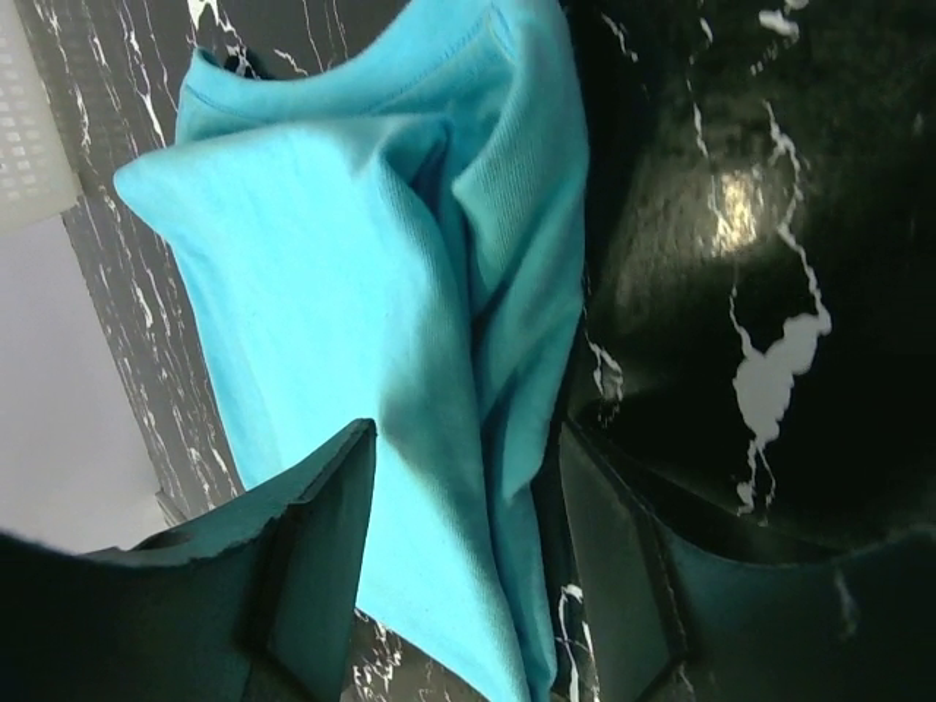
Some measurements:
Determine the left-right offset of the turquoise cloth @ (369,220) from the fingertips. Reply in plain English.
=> Probably 0.022 m to the left.
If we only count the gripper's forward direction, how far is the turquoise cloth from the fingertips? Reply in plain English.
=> 0.027 m.
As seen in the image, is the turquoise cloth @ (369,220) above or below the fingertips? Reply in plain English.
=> The turquoise cloth @ (369,220) appears above the fingertips in the image.
